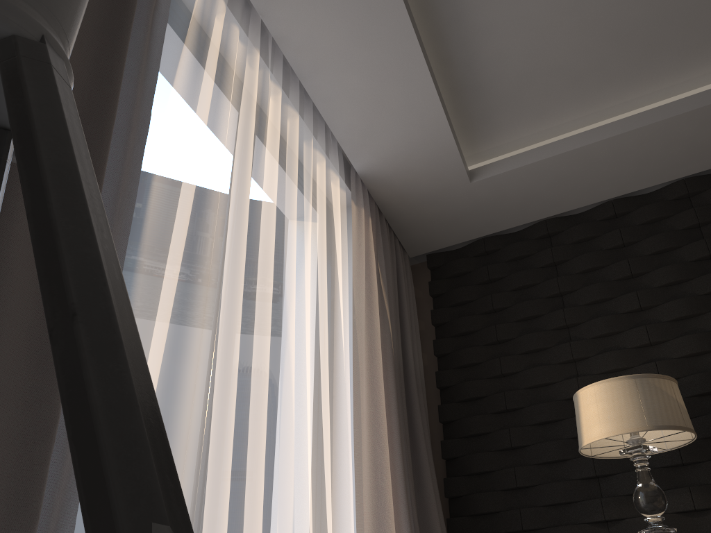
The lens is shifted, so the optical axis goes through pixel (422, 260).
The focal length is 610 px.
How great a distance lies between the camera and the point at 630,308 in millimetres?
3237

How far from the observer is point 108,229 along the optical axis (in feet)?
0.93

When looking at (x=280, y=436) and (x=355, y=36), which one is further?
(x=355, y=36)

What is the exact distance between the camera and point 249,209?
2.06m

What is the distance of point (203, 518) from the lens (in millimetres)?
1470

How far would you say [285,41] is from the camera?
2471mm

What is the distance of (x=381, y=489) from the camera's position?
255 centimetres

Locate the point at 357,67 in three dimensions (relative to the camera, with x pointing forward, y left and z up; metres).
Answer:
(2.61, 0.28, 0.82)

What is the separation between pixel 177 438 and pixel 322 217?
1.36 metres

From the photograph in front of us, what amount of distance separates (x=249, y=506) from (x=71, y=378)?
5.22 feet

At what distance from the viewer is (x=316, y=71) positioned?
2.61 metres

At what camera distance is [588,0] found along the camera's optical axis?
8.53ft

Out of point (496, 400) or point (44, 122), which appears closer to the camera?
point (44, 122)

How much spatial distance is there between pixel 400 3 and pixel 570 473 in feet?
7.55

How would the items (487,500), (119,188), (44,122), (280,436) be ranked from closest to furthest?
(44,122)
(119,188)
(280,436)
(487,500)

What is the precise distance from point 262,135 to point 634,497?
6.46 ft

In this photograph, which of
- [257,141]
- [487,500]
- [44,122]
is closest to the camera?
[44,122]

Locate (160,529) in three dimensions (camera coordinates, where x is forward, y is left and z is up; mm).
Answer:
(197, 84, -87)

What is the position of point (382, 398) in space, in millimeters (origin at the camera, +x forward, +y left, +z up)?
(2766, 181, -627)

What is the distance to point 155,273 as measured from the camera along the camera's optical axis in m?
1.48

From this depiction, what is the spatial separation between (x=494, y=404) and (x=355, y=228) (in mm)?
1219

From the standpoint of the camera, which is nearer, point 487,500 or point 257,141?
point 257,141

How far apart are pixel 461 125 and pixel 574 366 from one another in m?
1.42
